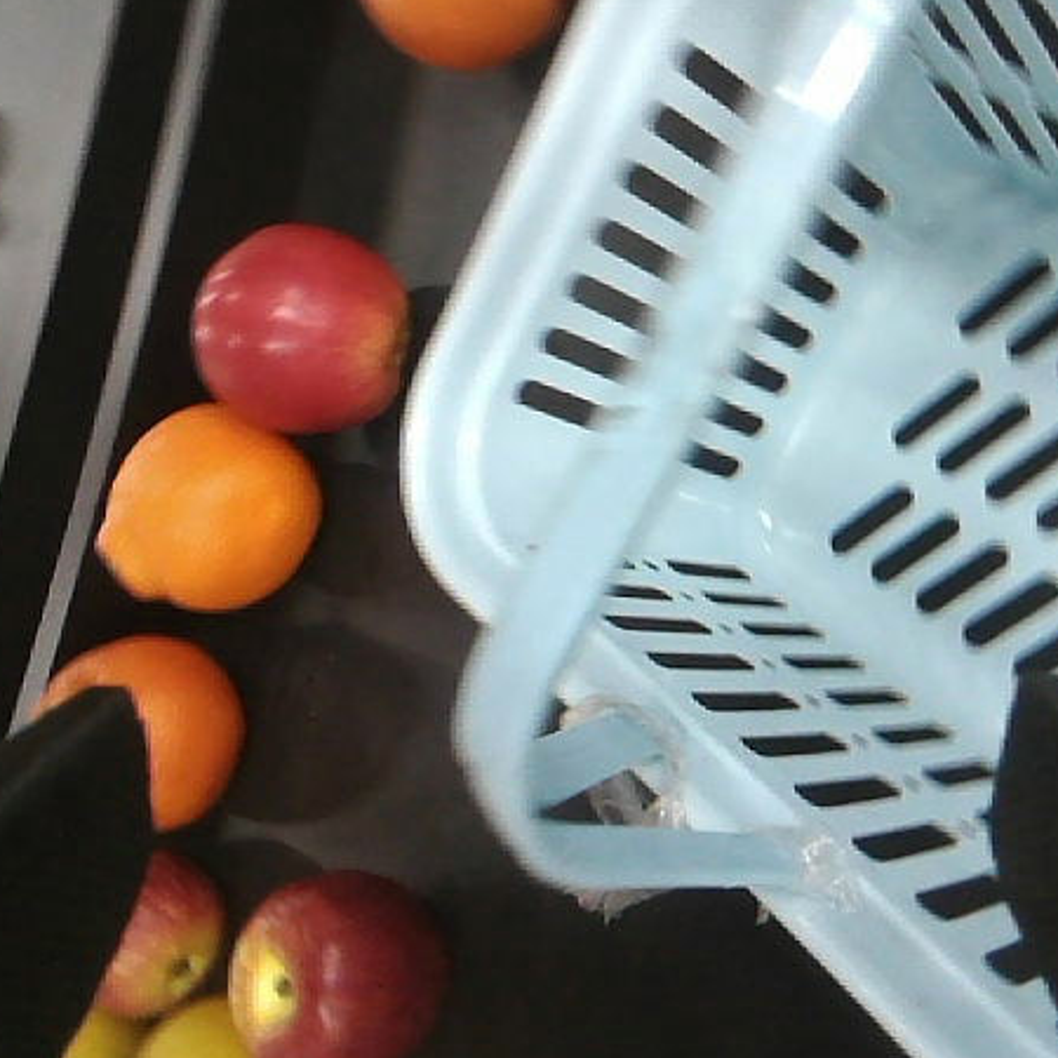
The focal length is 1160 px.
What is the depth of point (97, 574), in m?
0.57
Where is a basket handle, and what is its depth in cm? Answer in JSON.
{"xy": [847, 12], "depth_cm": 15.7}
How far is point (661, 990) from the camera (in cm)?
39.9
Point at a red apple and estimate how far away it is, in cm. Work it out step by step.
Location: (299, 316)
Opposite edges: (193, 327), (407, 327)
Span in the image = 407 - 193 = 214 px
Actual span ≈ 8.9 cm
Depth = focal length × actual span / span in the image = 1160 × 8.9 / 214 = 48.2 cm
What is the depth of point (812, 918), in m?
0.22
